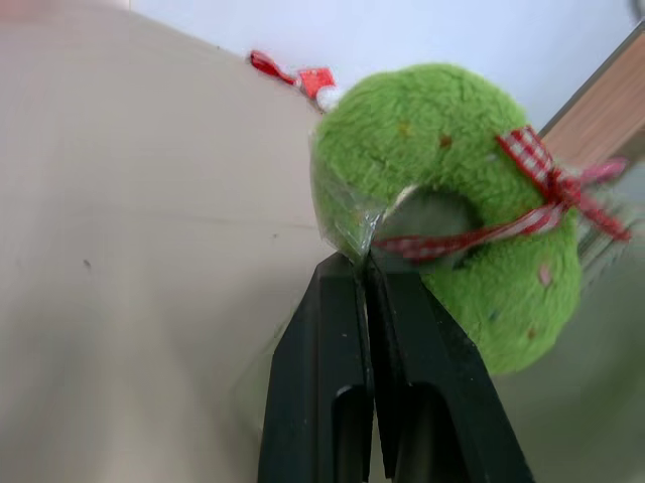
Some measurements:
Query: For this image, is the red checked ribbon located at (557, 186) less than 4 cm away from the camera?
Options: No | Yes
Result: No
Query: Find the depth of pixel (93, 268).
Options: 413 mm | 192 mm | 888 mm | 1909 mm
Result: 192 mm
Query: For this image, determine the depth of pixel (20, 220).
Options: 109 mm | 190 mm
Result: 190 mm
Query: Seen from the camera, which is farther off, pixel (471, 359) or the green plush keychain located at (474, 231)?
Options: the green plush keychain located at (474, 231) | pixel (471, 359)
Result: the green plush keychain located at (474, 231)
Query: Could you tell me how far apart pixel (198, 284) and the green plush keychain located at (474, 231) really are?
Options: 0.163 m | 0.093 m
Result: 0.163 m
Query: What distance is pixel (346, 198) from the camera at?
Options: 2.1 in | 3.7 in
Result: 3.7 in
